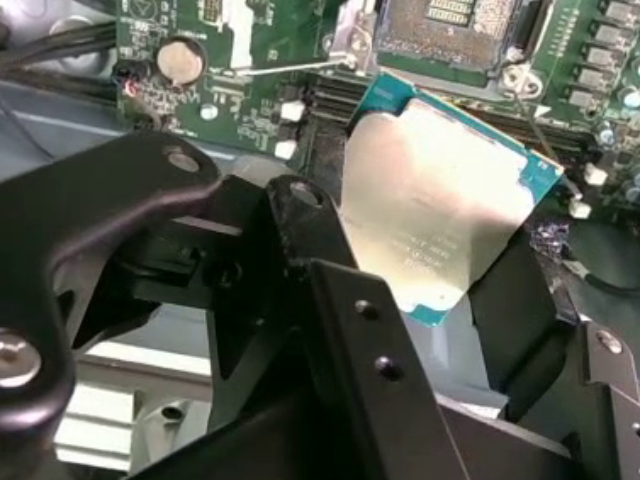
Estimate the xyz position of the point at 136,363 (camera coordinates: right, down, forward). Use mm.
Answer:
(-58, 39, 218)

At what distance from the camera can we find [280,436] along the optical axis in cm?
7.3

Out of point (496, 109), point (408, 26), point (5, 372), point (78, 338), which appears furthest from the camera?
point (496, 109)

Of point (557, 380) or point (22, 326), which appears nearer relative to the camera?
point (22, 326)

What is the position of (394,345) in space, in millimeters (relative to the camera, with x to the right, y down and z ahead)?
(9, 13, 83)

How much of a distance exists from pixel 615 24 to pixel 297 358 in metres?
0.258

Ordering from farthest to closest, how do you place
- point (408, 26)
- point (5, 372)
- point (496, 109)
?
1. point (496, 109)
2. point (408, 26)
3. point (5, 372)

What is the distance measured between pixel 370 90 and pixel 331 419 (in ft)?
0.257

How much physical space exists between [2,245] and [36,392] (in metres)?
0.021

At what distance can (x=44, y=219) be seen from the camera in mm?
82

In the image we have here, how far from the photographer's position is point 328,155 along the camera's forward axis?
13.2 cm

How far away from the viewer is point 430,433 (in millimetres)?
71

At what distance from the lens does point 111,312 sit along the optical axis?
0.331 feet

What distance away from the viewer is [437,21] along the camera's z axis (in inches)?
11.38

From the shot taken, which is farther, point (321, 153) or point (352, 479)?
point (321, 153)

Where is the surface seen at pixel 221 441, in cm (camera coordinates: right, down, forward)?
(-1.0, 2.1, 7.0)

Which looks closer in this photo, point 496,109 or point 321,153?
point 321,153

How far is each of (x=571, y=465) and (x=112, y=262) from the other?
0.071 meters

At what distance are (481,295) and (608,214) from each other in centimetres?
22.3

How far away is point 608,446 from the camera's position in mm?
86

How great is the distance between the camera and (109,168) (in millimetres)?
96

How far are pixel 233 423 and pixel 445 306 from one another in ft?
0.308

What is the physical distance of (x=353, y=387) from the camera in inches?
2.88
